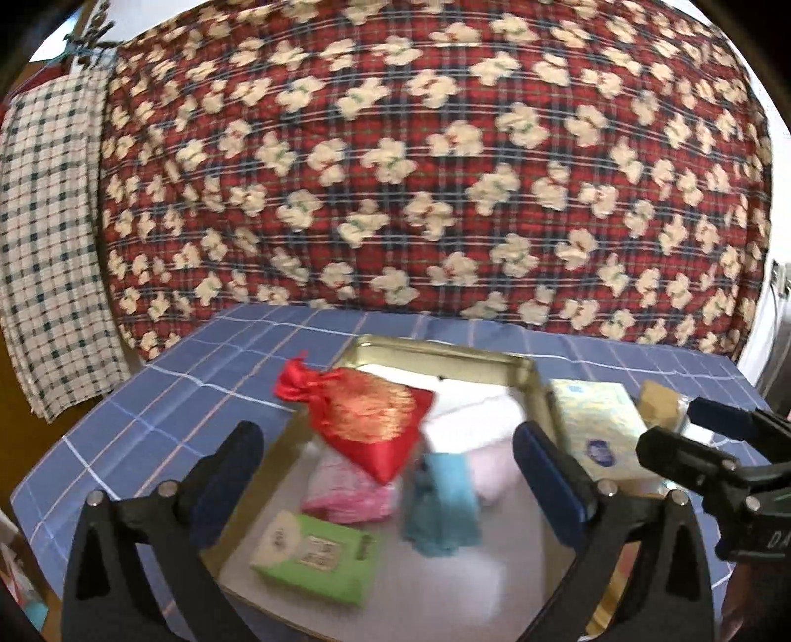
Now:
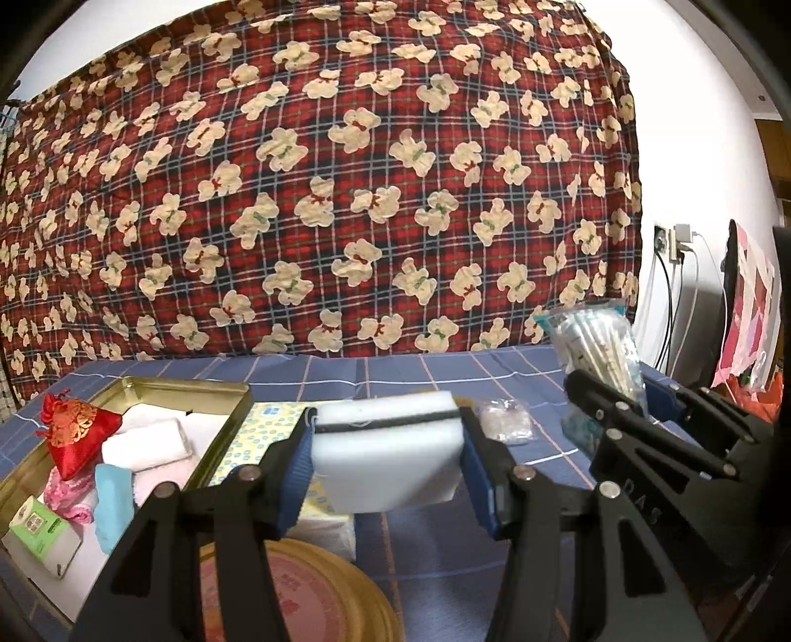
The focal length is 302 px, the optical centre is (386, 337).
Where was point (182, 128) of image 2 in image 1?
[397, 72]
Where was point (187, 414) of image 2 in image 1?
[440, 379]
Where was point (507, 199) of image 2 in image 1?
[684, 216]
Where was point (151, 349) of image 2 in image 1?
[334, 298]
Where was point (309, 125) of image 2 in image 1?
[548, 109]
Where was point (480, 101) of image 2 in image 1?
[670, 122]
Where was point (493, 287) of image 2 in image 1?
[663, 291]
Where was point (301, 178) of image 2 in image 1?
[541, 159]
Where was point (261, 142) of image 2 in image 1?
[501, 111]
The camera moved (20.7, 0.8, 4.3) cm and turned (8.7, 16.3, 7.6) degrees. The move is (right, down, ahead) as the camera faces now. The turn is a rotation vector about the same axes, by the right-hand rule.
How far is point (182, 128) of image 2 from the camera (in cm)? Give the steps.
In image 1: (397, 72)
Lens distortion: too large to triangulate
Depth ≈ 32.3 cm
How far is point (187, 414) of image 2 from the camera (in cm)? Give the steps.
In image 1: (440, 379)
Lens distortion: too large to triangulate
Depth ≈ 28.7 cm
